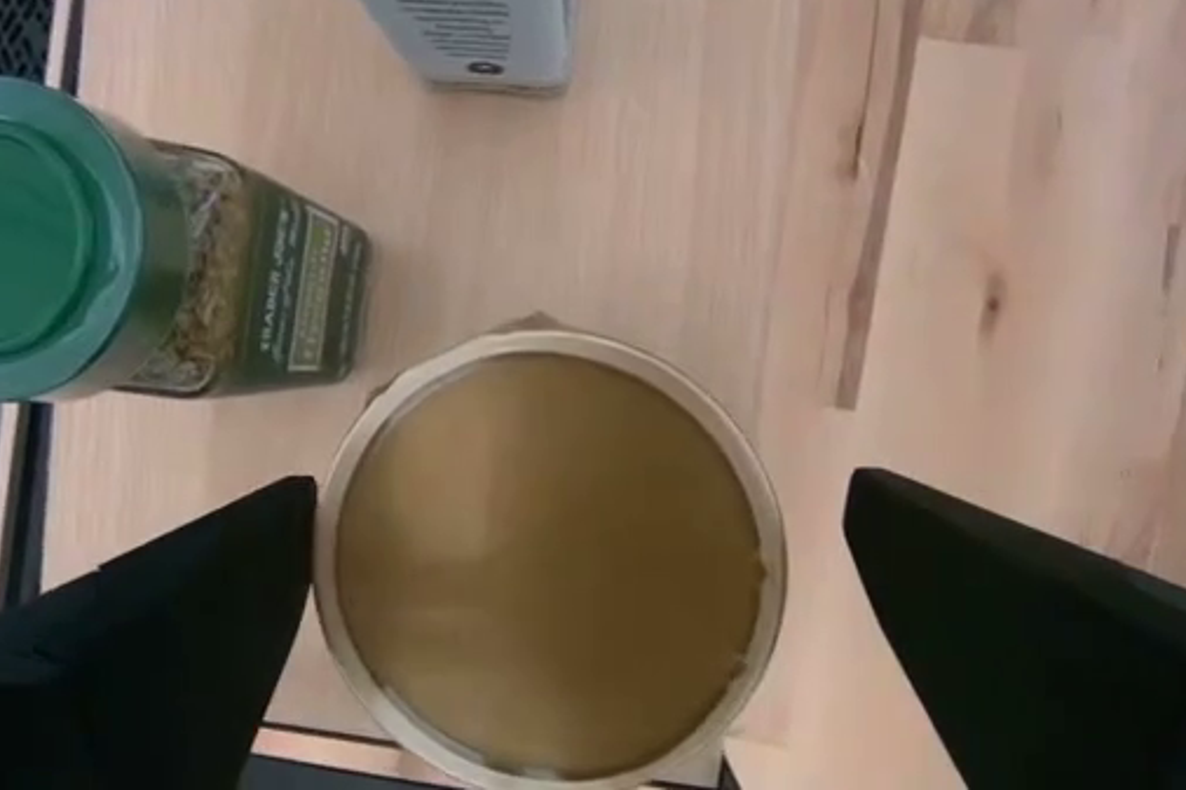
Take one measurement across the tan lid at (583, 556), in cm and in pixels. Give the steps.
Actual size ≈ 6.1 cm
Edges: (315, 556), (786, 556)
Size in the image = 786 - 315 = 471 px
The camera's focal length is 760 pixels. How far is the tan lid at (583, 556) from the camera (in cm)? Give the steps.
Depth = focal length * actual size / size in the image = 760 * 6.1 / 471 = 9.8 cm
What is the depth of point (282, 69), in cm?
20.7
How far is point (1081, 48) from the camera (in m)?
0.324
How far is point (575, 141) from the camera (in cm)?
19.9
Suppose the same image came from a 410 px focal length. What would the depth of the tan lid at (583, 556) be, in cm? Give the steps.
Depth = focal length * actual size / size in the image = 410 * 6.1 / 471 = 5.3 cm
